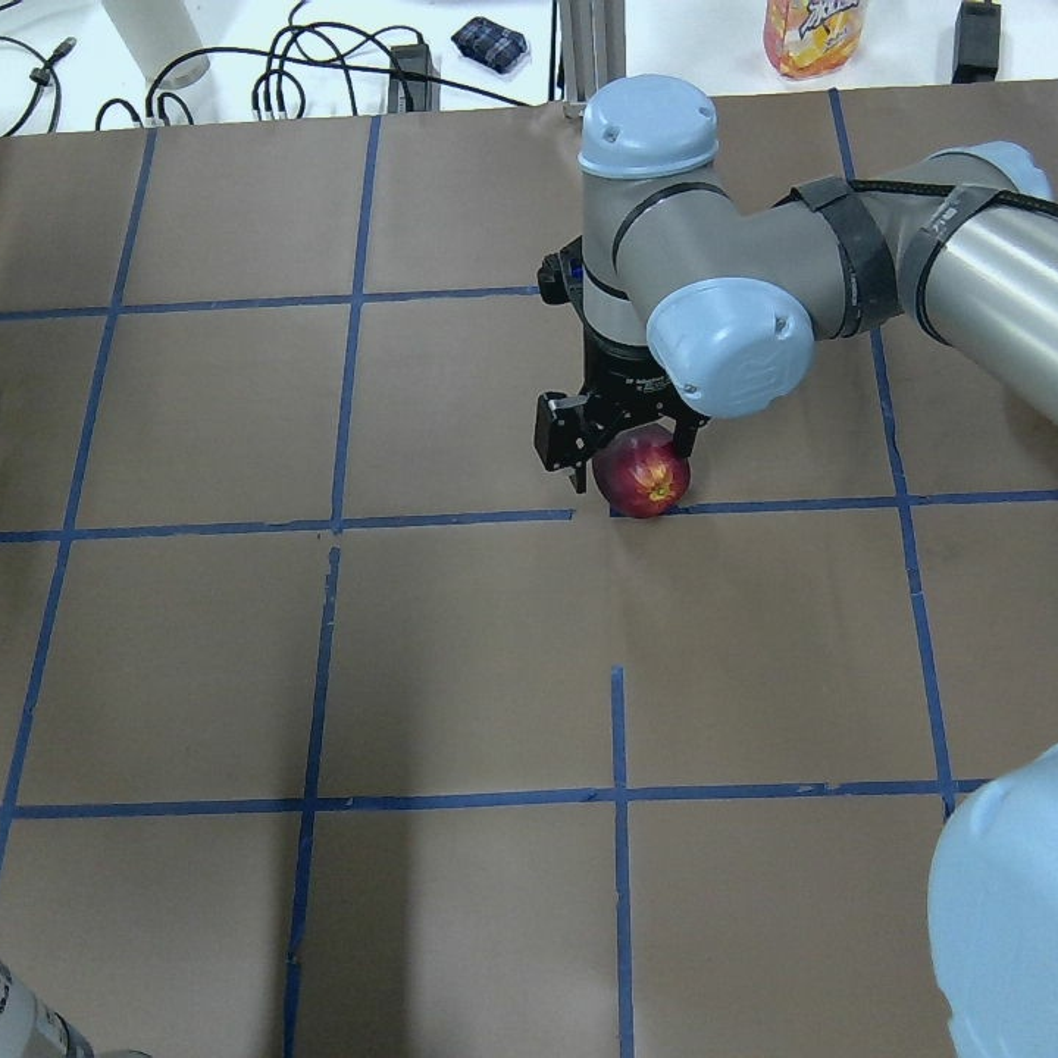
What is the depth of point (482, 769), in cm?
79.8
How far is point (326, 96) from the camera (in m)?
1.21
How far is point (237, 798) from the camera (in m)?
0.80
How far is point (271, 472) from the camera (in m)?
0.92
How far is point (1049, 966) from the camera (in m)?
0.22
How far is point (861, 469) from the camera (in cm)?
89.1
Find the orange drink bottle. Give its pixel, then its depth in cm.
(801, 40), 114.8 cm
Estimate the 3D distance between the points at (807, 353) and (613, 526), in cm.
37.5
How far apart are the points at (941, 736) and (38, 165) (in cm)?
106.2
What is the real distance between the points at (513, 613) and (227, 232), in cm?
51.1
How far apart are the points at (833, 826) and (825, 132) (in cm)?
68.4
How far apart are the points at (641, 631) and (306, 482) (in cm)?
32.7
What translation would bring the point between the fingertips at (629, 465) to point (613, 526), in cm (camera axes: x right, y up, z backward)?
-1.2, -5.0, -5.0
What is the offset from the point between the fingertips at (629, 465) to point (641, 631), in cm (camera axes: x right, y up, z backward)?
1.0, -13.5, -1.2
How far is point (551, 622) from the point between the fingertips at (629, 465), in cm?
14.4
